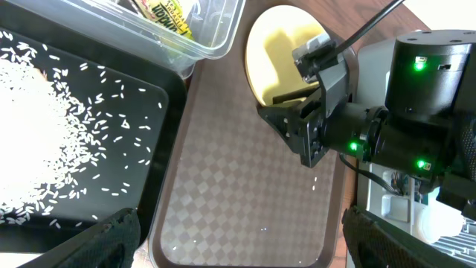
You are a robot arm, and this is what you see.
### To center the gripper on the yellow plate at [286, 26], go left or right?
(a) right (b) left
(a) right

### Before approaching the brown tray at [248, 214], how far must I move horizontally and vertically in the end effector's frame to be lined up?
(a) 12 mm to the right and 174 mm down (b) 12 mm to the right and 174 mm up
(a) 12 mm to the right and 174 mm down

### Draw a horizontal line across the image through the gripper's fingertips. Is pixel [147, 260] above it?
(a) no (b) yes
(a) no

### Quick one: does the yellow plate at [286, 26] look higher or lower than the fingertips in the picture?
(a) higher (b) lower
(a) higher

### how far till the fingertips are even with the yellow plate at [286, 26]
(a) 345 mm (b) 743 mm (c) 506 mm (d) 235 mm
(a) 345 mm

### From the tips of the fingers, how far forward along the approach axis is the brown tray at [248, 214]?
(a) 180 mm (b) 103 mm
(a) 180 mm

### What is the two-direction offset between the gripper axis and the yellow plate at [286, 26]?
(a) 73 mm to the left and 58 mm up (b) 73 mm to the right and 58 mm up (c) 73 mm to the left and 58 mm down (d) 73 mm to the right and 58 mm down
(b) 73 mm to the right and 58 mm up

